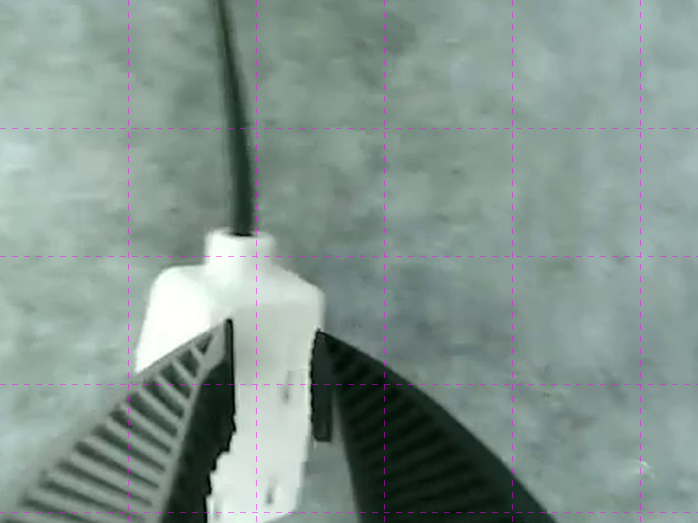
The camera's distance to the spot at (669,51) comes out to 0.128 m.
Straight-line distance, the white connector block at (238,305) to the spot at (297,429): 0.026 m.
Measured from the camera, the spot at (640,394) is 0.143 m away.
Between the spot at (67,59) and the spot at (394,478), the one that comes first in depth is the spot at (394,478).
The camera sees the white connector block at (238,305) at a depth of 0.124 m.
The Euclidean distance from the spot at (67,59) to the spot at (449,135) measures 0.069 m.
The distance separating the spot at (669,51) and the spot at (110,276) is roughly 0.106 m.
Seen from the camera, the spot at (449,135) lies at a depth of 0.131 m.
